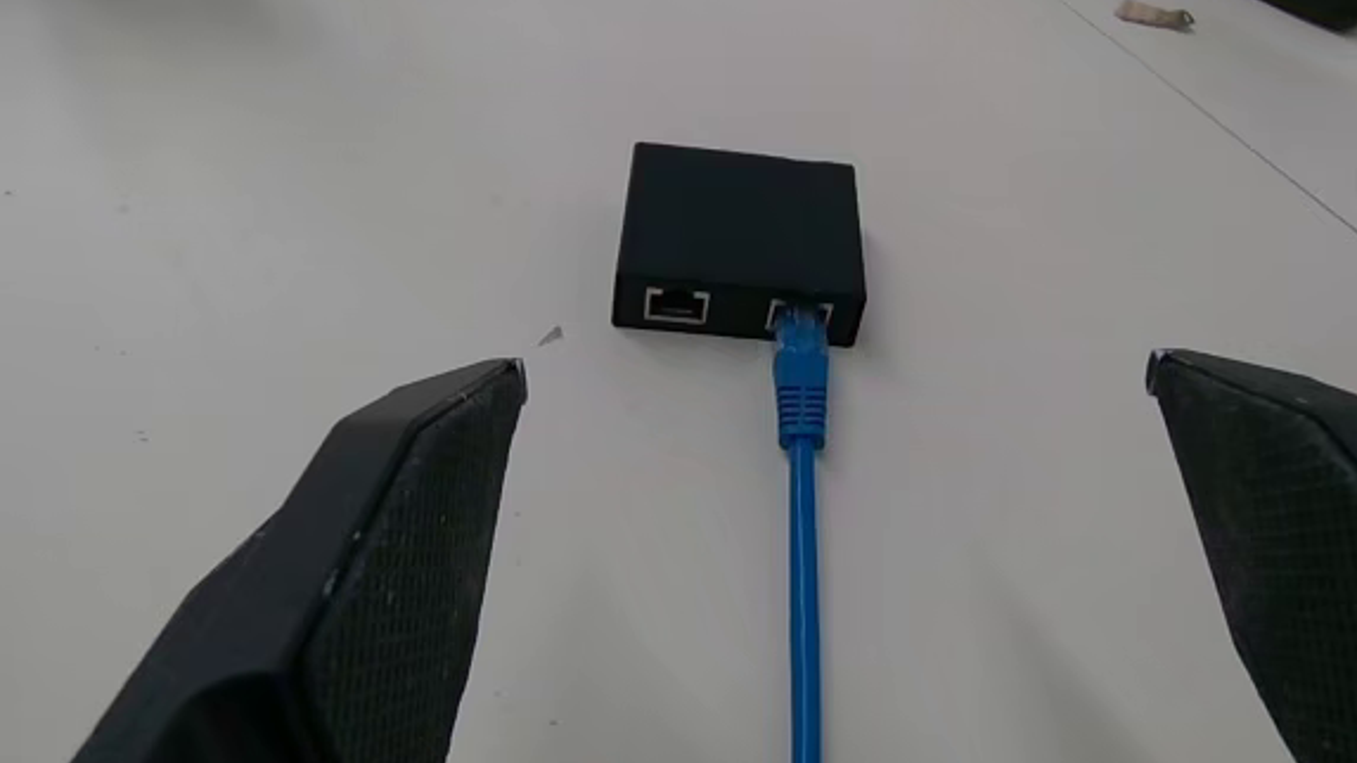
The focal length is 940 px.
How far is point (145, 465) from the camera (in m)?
0.176
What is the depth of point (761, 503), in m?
0.188
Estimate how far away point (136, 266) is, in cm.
20.7
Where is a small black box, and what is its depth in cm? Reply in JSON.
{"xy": [735, 235], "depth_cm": 21.1}
